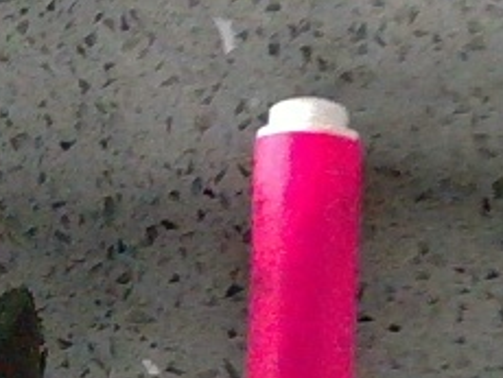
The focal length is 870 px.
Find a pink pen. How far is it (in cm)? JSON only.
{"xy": [307, 167], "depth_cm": 12.7}
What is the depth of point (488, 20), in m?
0.141
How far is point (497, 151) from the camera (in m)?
0.138
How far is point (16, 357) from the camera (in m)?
0.093
